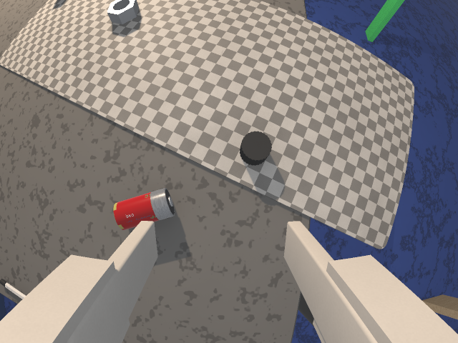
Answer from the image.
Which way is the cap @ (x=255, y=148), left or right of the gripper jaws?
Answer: Right
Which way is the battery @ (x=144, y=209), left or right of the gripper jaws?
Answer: Left
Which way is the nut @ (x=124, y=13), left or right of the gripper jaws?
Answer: Left
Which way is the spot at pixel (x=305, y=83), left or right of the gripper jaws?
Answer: Right
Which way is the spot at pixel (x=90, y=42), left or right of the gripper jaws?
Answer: Left
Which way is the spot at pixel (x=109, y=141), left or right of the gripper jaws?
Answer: Left
